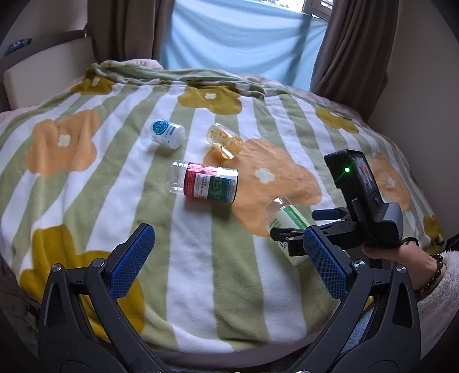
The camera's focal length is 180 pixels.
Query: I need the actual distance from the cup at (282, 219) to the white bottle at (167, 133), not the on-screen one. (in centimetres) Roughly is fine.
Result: Best guess: 30 centimetres.
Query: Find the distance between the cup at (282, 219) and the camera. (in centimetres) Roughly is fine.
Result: The cup at (282, 219) sits about 26 centimetres away.
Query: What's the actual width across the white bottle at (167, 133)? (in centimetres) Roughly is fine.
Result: Probably around 6 centimetres.
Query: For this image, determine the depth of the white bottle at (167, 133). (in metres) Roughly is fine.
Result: It's about 0.38 metres away.
